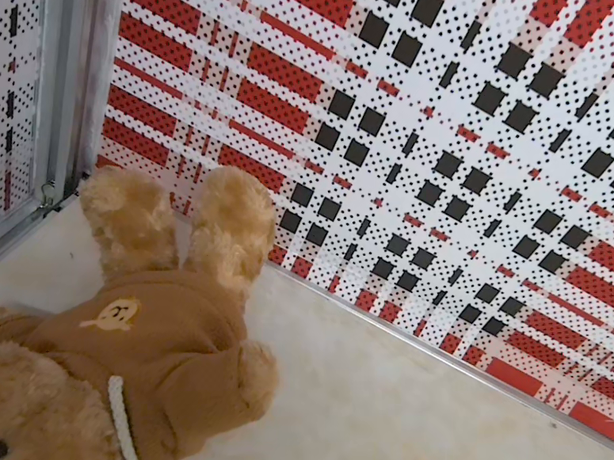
Work out whether pixel (x=11, y=376) or pixel (x=405, y=459) is the more distant one.
Options: pixel (x=11, y=376) | pixel (x=405, y=459)
-> pixel (x=405, y=459)
100 cm — is pixel (x=483, y=343) closer than that to the camera?
Options: Yes | No
-> Yes
Quick check: how far is pixel (x=140, y=298) from pixel (x=138, y=43)?
Options: 26.0 cm | 16.1 cm
-> 26.0 cm
Estimate how far pixel (x=406, y=246) lies from pixel (x=11, y=376) in the physical scene.
Options: 24.8 cm | 38.3 cm
-> 38.3 cm
Looking at this photo, what's the depth of pixel (x=345, y=400)?
Options: 73.1 cm | 19.6 cm | 30.3 cm | 47.1 cm
-> 47.1 cm
Give me the depth of pixel (x=406, y=246).
Options: 154.3 cm | 55.4 cm | 109.7 cm | 77.9 cm
-> 55.4 cm
Which is nearer in depth, pixel (x=138, y=43) or pixel (x=140, y=298)?
Options: pixel (x=140, y=298) | pixel (x=138, y=43)
-> pixel (x=140, y=298)
Based on this photo, what's the distance between pixel (x=405, y=459) and pixel (x=345, y=400)?
Options: 13.5 cm | 7.2 cm
-> 7.2 cm
